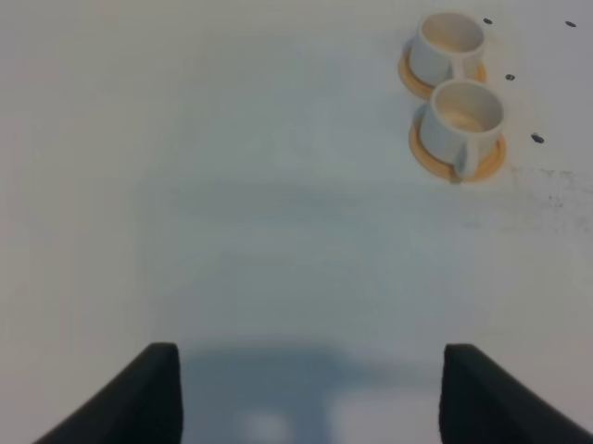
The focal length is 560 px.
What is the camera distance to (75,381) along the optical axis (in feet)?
1.061

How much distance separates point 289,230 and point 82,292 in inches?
5.39

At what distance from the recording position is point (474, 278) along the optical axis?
369 mm

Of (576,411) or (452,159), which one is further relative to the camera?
(452,159)

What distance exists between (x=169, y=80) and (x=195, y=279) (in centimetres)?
18.0

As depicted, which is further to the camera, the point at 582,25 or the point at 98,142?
the point at 582,25

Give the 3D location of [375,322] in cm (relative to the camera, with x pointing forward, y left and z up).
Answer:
(35.0, -5.0, -6.4)

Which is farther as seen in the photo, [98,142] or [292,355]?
[98,142]

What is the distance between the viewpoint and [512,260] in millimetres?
378

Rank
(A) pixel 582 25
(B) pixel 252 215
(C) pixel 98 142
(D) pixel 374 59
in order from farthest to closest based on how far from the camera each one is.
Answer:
(A) pixel 582 25 → (D) pixel 374 59 → (C) pixel 98 142 → (B) pixel 252 215

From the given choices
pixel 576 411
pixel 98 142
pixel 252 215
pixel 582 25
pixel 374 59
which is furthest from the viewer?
pixel 582 25

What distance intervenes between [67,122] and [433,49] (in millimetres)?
282

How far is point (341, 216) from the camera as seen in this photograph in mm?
391

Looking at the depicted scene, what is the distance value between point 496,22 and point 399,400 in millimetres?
364

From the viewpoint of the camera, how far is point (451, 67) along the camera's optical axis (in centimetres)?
43.4

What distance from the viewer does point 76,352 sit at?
1.090 feet

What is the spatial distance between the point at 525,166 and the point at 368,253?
146 millimetres

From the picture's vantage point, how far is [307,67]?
468 mm

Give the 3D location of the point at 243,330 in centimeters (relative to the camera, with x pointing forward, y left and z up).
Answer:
(34.4, 3.2, -6.8)

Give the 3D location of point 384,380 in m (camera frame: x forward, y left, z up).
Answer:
(0.331, -0.052, -0.095)

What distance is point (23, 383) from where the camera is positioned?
322mm

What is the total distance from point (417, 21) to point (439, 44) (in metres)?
0.051

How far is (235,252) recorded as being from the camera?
0.373 m
